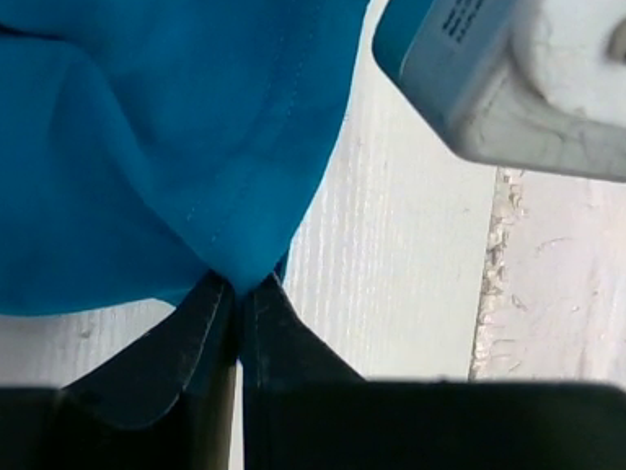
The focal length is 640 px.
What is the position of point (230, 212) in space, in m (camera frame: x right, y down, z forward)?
(-0.020, -0.006, 0.157)

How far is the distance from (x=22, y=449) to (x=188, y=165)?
13.3cm

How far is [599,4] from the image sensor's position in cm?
6.3

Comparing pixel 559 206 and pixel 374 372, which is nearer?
pixel 374 372

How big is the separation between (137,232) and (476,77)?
10.7cm

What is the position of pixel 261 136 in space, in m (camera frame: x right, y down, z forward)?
(-0.014, -0.026, 0.167)

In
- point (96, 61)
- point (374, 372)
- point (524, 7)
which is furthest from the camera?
point (374, 372)

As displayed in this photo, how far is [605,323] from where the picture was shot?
1.161 ft

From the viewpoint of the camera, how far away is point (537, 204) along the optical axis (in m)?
0.293

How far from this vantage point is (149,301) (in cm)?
17.9

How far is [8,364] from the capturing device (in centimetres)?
15.8

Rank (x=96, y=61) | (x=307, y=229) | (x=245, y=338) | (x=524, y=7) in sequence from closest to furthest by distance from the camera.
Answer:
(x=524, y=7), (x=245, y=338), (x=96, y=61), (x=307, y=229)

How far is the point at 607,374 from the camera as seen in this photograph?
365mm

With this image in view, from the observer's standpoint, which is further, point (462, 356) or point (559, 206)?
point (559, 206)

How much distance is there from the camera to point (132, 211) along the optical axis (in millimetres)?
154

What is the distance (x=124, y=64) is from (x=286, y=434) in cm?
13.8

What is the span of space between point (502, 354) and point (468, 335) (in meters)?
0.029

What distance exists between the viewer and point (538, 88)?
0.069 m

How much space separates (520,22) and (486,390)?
0.045 meters

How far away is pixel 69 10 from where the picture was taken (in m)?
0.143

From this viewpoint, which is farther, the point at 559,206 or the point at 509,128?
the point at 559,206

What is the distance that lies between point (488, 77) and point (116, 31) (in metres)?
0.108

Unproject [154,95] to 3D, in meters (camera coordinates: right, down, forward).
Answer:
(-0.040, -0.035, 0.157)
